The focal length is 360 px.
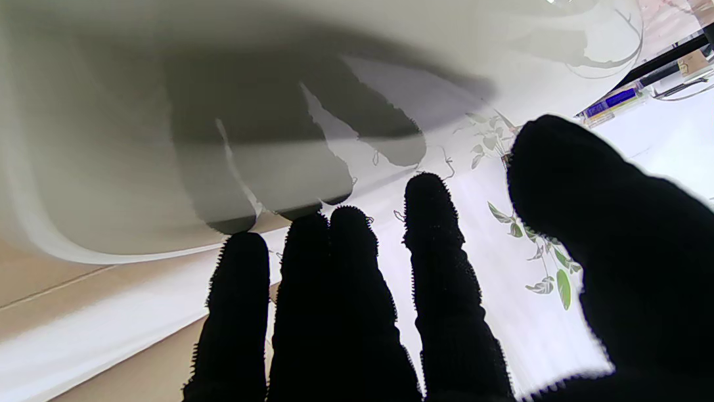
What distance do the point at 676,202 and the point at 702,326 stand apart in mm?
20

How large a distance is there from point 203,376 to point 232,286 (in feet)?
0.08

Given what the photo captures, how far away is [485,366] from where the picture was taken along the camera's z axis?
8.8cm

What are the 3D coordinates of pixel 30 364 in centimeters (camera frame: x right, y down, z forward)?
(-26.3, 13.2, 28.7)

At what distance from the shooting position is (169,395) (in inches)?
13.34

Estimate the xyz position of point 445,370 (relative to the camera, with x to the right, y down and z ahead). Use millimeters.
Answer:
(22, 43, 88)

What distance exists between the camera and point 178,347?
367 mm

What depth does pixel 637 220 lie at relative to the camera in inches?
2.33

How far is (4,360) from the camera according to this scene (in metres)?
0.28

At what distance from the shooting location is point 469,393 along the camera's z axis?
0.08 m

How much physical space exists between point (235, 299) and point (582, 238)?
0.09 metres

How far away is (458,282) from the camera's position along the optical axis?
104mm

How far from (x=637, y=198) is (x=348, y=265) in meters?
0.07

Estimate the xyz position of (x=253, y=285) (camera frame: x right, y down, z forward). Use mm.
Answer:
(-30, 25, 104)

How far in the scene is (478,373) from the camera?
0.09 m

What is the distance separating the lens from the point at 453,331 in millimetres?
95
